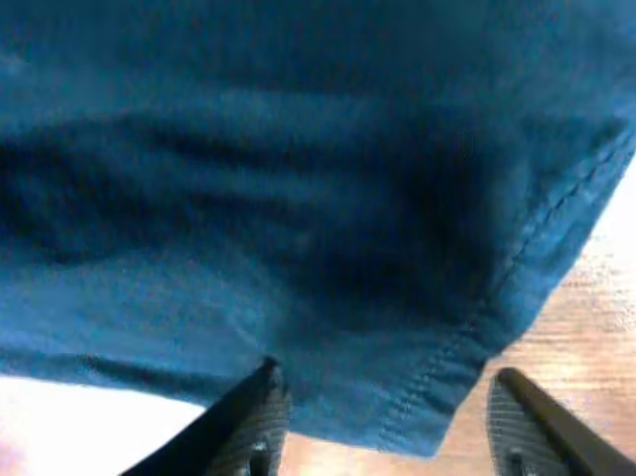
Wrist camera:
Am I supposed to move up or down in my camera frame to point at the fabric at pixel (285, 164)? up
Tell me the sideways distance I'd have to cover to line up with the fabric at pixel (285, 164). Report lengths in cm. left: 1.7 centimeters
